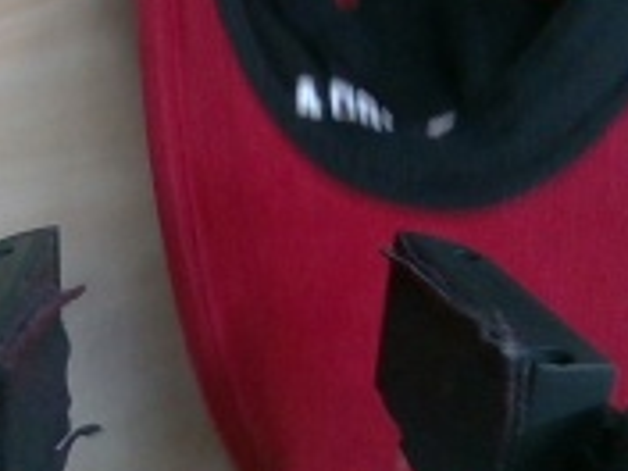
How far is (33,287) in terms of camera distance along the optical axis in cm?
8.5

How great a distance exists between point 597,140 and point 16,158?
160 mm

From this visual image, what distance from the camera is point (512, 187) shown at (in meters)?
0.219

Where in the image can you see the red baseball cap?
(487, 198)

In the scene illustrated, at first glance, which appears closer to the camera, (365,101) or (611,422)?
(611,422)

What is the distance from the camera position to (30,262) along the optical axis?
3.52 inches

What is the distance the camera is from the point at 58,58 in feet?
0.685

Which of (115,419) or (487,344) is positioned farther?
(115,419)

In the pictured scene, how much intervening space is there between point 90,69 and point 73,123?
2.0 cm

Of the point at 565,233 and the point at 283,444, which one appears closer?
the point at 283,444

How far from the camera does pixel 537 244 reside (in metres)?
0.213

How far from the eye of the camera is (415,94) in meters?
0.224

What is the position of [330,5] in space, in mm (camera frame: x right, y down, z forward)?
(3, -66, 229)

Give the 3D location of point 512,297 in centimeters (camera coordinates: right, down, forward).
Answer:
(2.1, 0.7, 9.2)

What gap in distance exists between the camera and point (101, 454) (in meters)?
0.155

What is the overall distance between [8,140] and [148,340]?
0.065 metres

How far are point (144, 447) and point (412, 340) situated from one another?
3.27 inches

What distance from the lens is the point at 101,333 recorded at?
0.169 m
